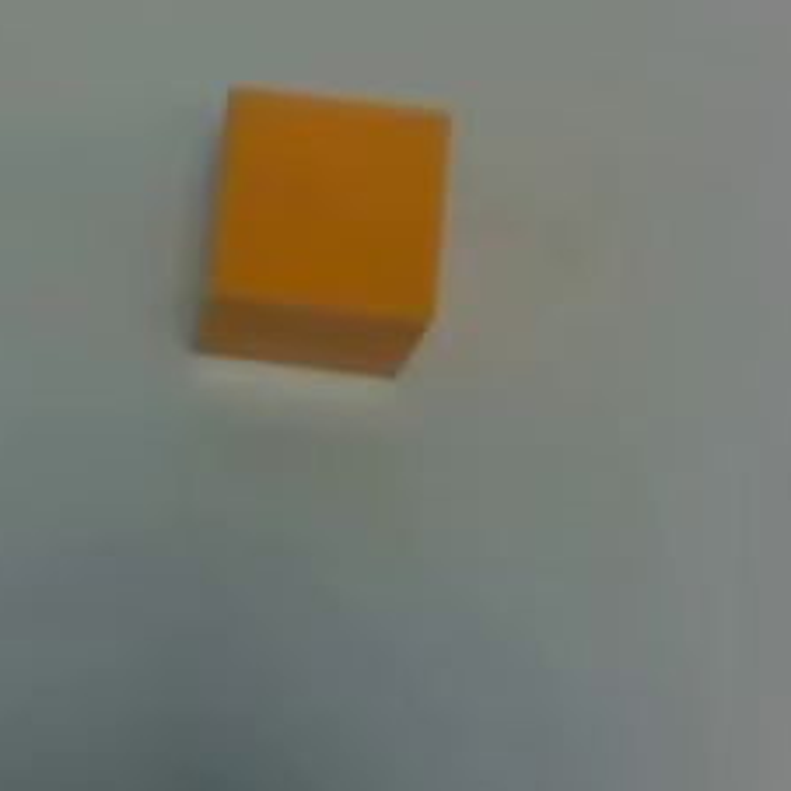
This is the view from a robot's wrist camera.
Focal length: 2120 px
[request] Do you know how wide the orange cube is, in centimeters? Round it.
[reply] 4
